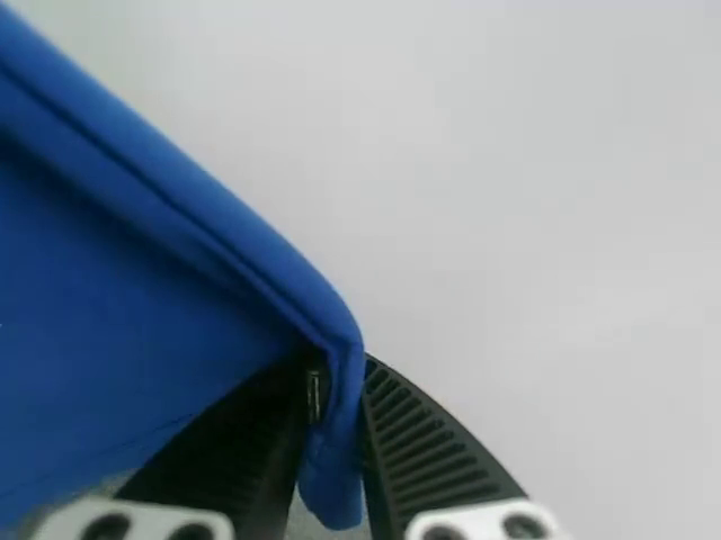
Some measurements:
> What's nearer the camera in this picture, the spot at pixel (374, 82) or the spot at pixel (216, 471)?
The spot at pixel (216, 471).
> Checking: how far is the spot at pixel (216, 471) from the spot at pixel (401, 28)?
7.6 inches.
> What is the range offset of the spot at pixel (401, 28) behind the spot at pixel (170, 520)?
5.7 inches.
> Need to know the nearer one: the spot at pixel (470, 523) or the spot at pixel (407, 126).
The spot at pixel (470, 523).
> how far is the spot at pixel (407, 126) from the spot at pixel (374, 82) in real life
0.9 inches.
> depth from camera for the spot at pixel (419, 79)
8.7 inches.
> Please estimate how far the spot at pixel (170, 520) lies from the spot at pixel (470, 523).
1.7 inches.
